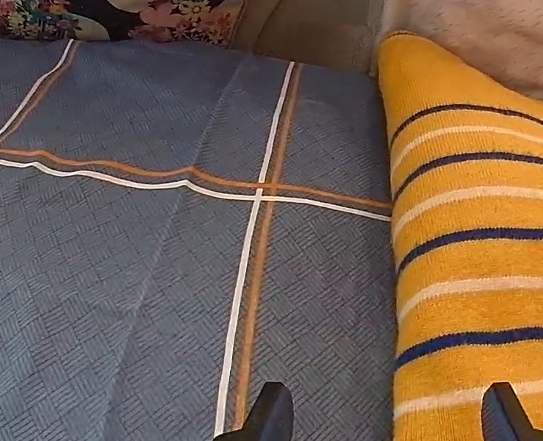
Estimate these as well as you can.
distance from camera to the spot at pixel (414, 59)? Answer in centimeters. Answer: 29.3 cm
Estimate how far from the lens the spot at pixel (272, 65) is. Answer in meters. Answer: 0.325 m
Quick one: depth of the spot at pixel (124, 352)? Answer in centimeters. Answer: 16.6 cm
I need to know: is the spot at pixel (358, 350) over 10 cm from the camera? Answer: yes
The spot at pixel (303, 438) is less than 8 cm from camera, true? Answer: no
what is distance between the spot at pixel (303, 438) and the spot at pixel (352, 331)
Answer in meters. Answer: 0.052 m
